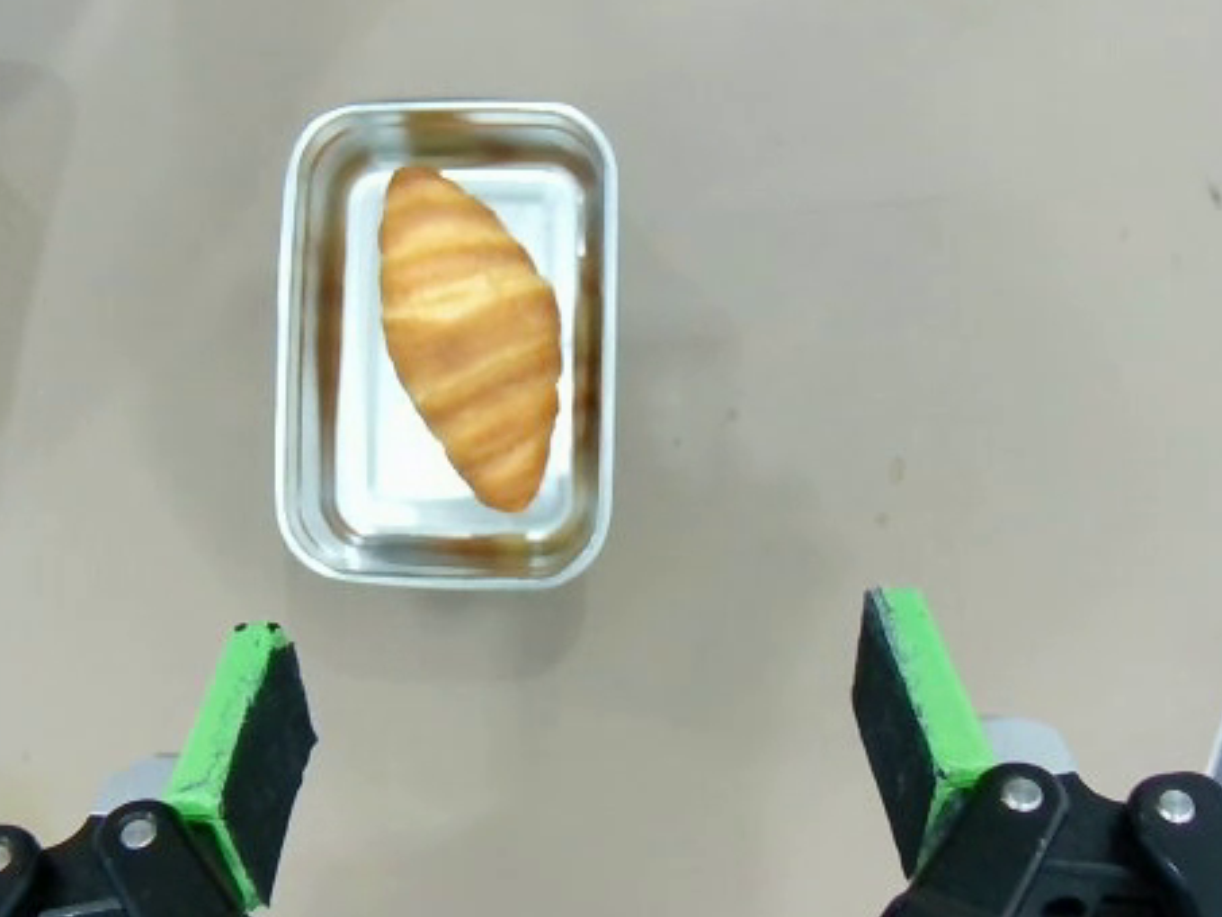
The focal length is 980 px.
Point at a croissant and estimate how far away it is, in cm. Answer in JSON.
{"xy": [468, 308], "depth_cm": 36.6}
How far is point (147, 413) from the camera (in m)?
0.418
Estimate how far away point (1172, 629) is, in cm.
41.3
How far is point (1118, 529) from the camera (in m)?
0.414
